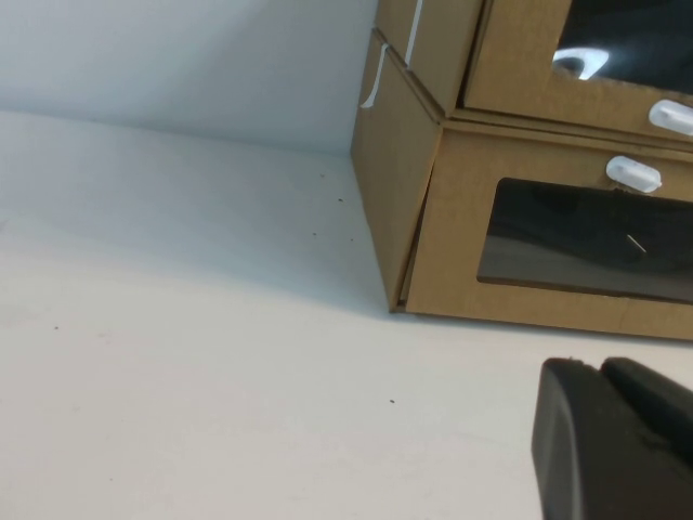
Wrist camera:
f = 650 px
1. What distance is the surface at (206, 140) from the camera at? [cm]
71.3cm
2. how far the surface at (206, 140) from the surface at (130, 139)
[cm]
7.9cm
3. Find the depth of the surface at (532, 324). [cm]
48.0cm
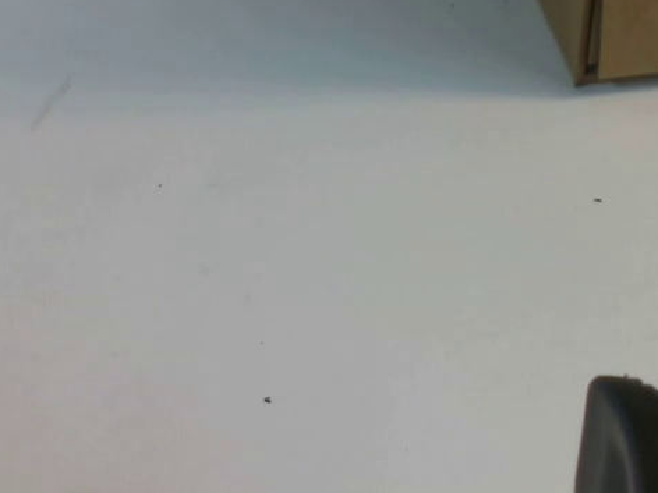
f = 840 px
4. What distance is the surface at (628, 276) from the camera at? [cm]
32.3cm
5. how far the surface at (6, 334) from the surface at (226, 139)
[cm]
15.1cm
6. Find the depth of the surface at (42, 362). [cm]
31.8cm
